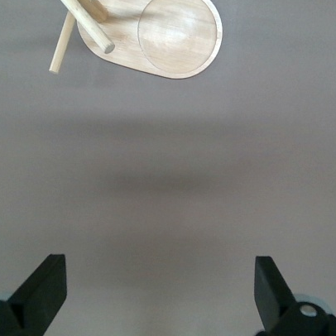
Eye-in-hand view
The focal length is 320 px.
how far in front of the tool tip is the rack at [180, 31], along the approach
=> The rack at [180, 31] is 13.3 inches ahead.
